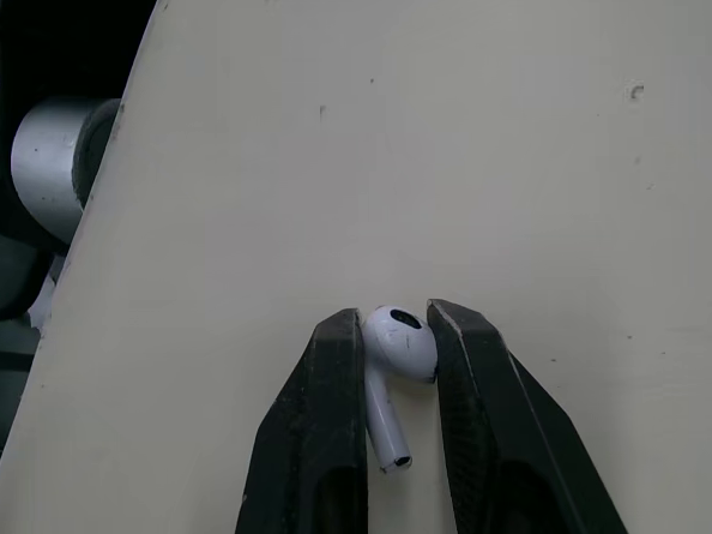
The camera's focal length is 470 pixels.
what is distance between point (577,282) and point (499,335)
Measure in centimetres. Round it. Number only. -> 4
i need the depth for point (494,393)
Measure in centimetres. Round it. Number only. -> 7
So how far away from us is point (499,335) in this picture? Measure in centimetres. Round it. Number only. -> 8
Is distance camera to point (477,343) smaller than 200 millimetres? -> yep
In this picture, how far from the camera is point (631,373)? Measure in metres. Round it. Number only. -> 0.10
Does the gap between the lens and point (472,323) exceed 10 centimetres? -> nope
